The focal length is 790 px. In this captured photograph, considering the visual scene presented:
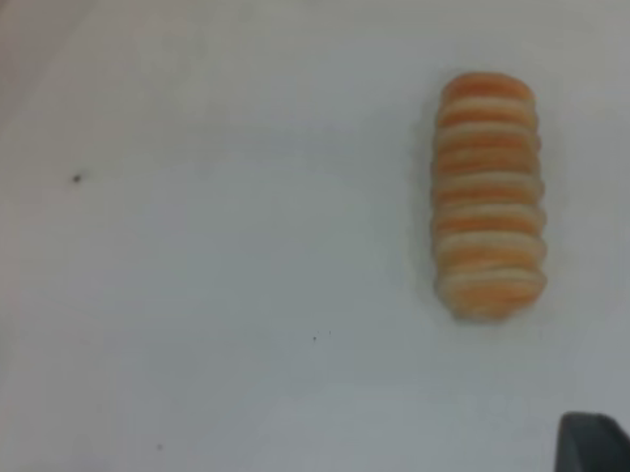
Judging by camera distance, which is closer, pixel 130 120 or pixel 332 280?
pixel 332 280

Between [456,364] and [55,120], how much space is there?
0.288 m

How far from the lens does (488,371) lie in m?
0.437

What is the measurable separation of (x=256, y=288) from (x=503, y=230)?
5.70 inches

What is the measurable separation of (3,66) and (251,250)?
0.205 meters

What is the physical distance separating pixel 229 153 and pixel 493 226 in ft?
0.558

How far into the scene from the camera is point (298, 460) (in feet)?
1.406

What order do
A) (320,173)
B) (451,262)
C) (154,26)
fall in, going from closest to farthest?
(451,262), (320,173), (154,26)

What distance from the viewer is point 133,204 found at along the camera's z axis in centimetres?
48.7

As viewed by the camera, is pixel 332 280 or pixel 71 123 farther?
pixel 71 123

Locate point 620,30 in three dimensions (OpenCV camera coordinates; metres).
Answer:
(0.192, -0.129, 0.504)

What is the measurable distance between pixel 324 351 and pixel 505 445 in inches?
4.38

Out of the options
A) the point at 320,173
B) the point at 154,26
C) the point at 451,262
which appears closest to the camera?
the point at 451,262

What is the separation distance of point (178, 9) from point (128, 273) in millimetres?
180

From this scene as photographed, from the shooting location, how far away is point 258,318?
18.00 inches

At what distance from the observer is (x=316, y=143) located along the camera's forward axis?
1.615 ft

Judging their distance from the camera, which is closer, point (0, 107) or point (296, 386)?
point (296, 386)

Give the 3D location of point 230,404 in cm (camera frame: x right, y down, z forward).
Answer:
(-4.7, 9.4, 44.2)

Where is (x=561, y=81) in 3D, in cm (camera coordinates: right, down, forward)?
(15.3, -9.6, 49.5)

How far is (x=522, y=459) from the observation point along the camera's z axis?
1.380 ft

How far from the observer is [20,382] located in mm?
455

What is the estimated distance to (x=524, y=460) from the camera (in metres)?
0.420

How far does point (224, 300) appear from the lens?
1.517ft
